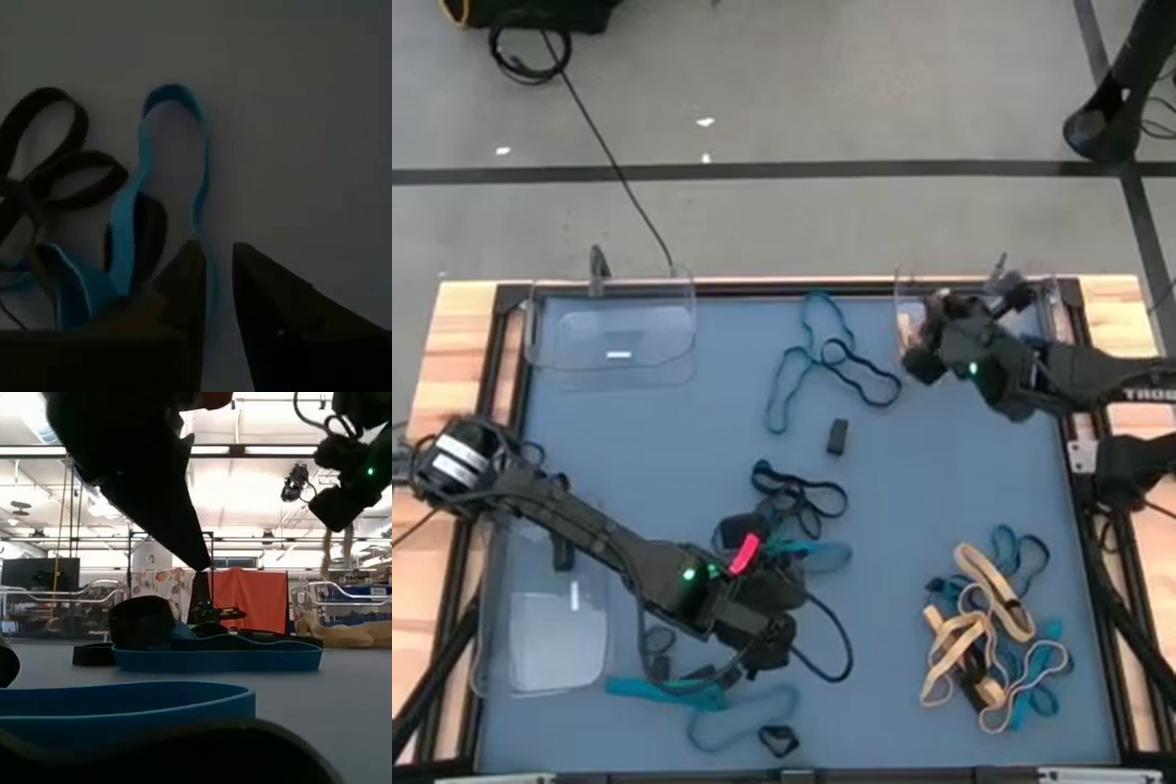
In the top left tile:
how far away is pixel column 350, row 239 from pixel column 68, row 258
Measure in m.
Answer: 0.135 m
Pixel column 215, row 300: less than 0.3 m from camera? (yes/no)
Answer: yes
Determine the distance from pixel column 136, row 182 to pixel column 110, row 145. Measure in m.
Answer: 0.046 m
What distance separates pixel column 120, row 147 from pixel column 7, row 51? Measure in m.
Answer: 0.123 m
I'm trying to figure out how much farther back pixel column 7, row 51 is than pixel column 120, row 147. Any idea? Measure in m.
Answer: 0.040 m
